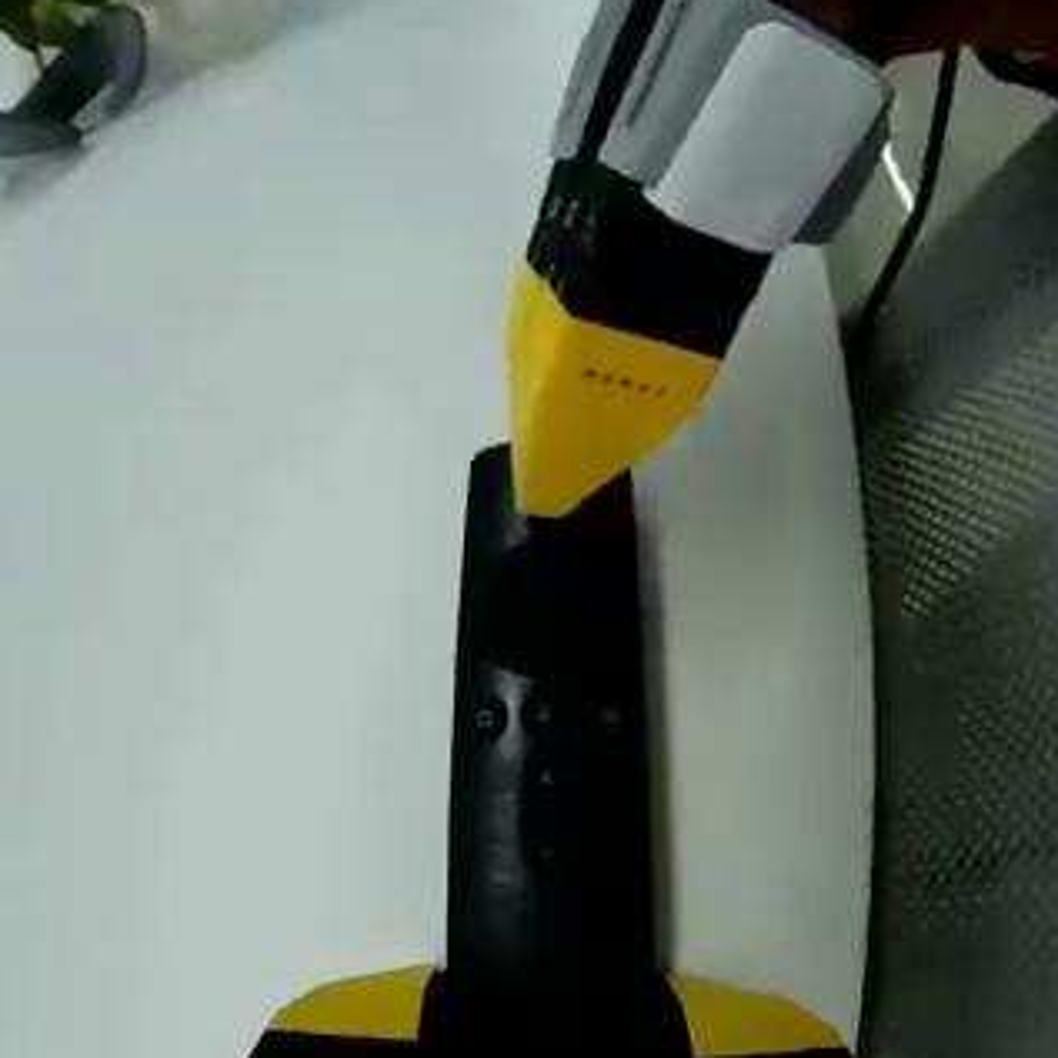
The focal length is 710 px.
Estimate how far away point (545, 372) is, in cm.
11.1
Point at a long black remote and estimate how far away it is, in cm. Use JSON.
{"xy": [552, 999], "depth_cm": 10.3}
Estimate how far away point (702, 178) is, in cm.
8.0
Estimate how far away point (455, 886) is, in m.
0.114
